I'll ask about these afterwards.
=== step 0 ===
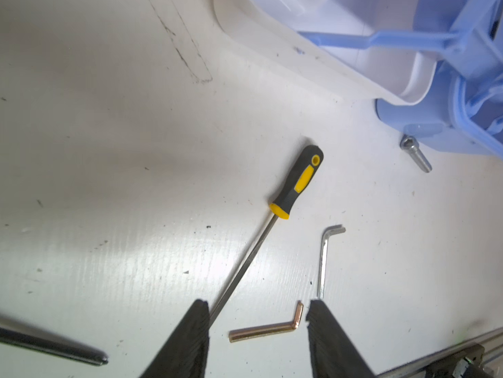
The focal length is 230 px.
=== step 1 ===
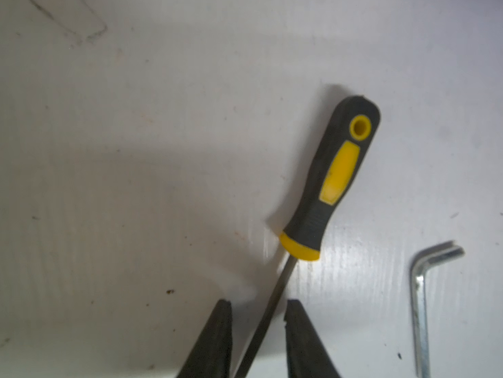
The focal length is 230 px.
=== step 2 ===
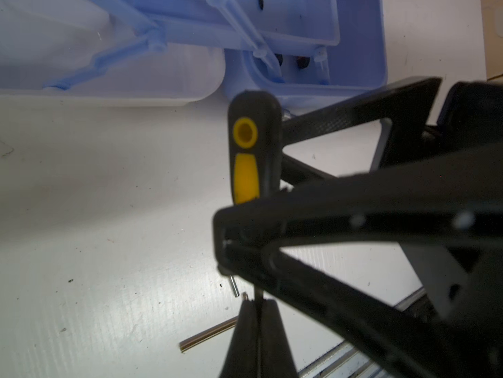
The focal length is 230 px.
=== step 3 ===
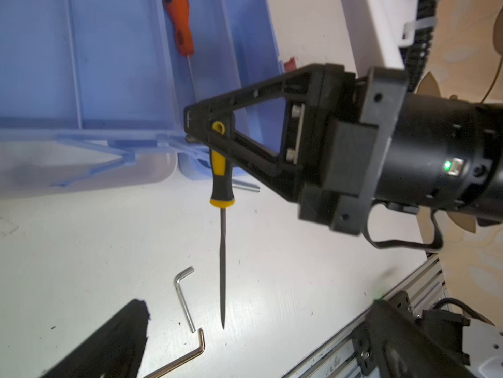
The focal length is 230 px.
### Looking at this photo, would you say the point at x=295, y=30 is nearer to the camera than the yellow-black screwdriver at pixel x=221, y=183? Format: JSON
{"answer": false}

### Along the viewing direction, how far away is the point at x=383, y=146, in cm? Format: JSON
{"answer_cm": 8.8}

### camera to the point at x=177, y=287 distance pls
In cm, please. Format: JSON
{"answer_cm": 27.7}

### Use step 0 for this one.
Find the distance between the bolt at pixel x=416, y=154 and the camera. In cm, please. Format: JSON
{"answer_cm": 24.6}

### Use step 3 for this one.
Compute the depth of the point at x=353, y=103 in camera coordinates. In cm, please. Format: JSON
{"answer_cm": 10.2}

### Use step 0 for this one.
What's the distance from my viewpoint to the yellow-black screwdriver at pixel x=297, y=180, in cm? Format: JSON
{"answer_cm": 17.5}

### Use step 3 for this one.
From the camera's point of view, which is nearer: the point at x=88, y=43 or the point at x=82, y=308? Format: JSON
{"answer": "point at x=88, y=43"}

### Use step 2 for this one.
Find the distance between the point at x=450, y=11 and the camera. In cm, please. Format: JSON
{"answer_cm": 39.6}

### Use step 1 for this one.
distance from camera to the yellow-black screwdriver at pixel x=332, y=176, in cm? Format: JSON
{"answer_cm": 8.3}

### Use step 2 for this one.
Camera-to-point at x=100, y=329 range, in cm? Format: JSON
{"answer_cm": 18.2}

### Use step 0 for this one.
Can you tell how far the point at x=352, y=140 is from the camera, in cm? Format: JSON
{"answer_cm": 21.1}

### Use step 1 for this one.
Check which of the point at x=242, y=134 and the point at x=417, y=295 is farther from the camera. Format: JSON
{"answer": "point at x=417, y=295"}

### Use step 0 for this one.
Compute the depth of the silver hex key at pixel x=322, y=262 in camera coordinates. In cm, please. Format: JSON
{"answer_cm": 21.6}

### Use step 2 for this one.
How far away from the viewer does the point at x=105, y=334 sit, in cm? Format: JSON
{"answer_cm": 18.4}

